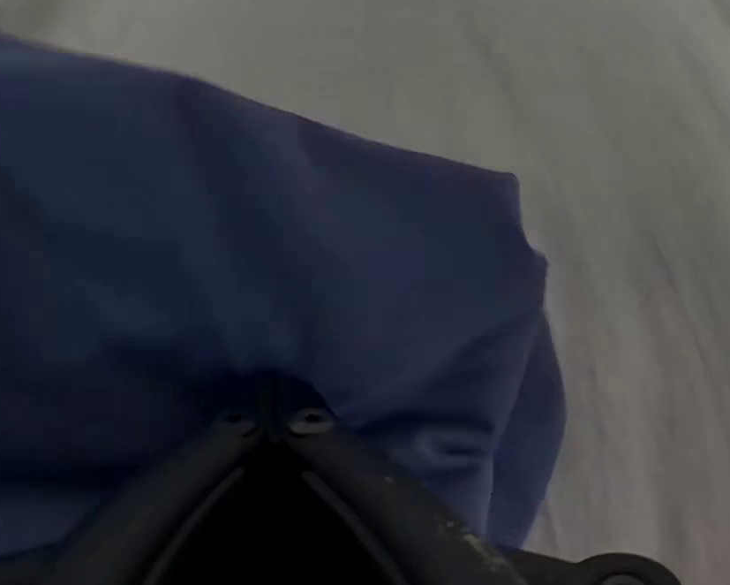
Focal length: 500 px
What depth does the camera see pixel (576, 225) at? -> 164 mm.
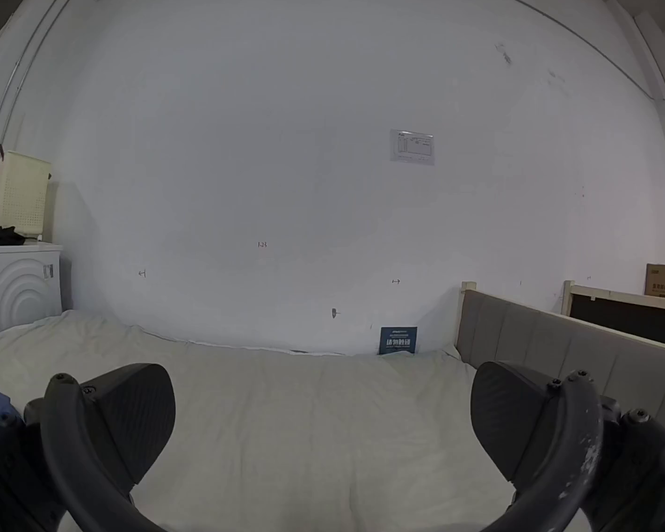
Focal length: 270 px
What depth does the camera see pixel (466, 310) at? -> 1084 mm.
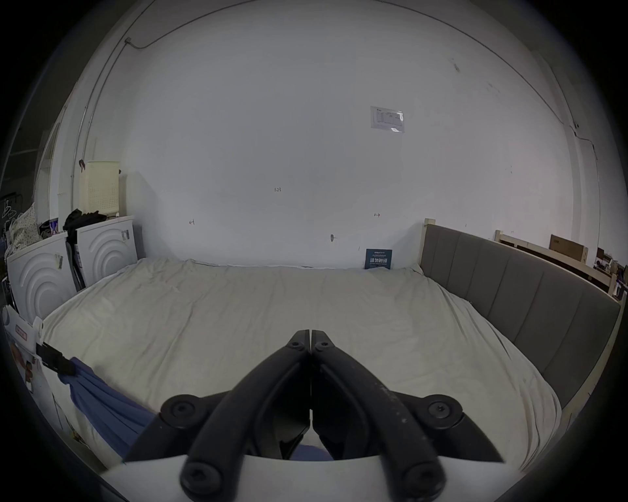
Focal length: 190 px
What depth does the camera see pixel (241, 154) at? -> 1012 mm.
